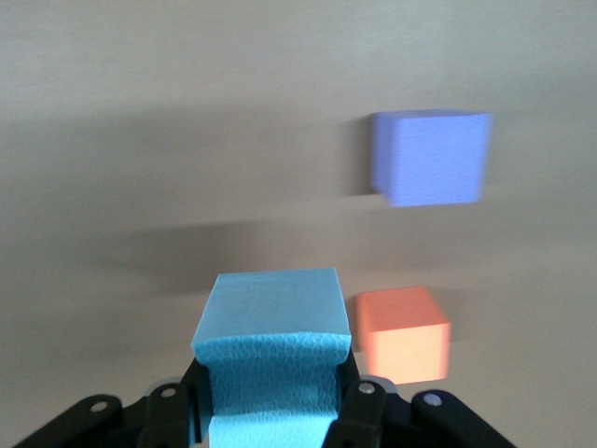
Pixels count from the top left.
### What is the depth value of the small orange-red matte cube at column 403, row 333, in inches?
11.7 inches

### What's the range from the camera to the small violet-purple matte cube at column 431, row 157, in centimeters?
23.8 centimeters

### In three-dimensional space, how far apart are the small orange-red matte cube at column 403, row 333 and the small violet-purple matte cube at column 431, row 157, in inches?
5.8 inches

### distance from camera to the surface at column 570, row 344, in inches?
15.1 inches

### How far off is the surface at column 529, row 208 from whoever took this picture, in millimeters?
323 millimeters

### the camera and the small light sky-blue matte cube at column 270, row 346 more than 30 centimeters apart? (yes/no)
no

